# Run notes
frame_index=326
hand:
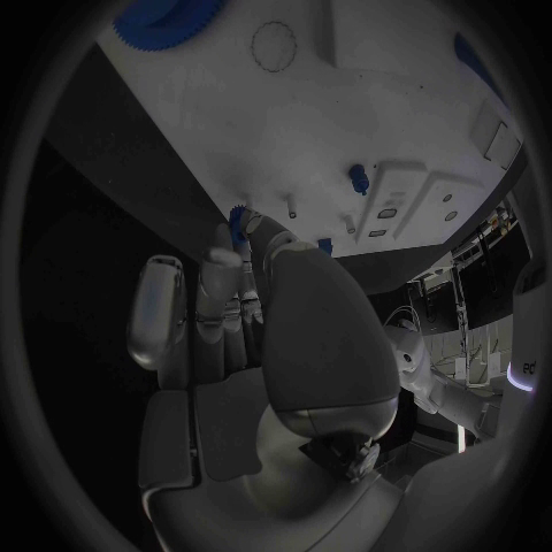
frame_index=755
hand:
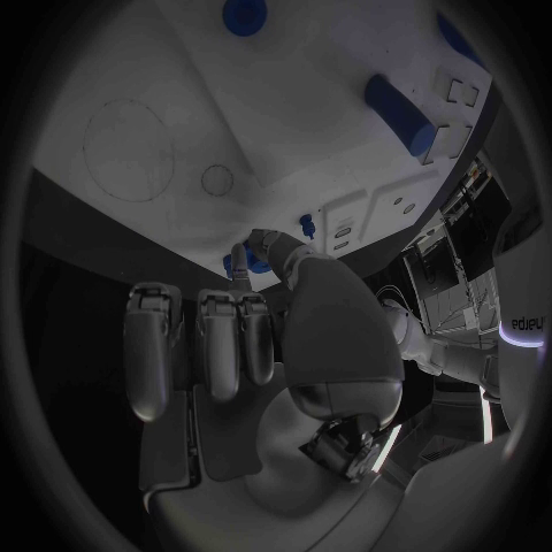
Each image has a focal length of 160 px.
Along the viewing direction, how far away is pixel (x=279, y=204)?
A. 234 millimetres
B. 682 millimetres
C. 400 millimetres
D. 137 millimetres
D
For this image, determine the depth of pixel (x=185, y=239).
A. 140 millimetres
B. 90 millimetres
A
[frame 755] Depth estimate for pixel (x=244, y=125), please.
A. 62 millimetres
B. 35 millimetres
A
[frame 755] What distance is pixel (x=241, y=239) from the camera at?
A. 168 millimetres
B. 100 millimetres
A
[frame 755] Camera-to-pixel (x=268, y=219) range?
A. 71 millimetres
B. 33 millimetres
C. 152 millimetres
C
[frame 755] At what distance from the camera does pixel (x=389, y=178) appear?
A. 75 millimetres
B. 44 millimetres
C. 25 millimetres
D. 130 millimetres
D
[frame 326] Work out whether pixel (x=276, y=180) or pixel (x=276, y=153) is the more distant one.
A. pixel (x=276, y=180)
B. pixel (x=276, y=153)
A
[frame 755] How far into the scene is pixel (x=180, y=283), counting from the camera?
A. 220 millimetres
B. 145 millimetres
A
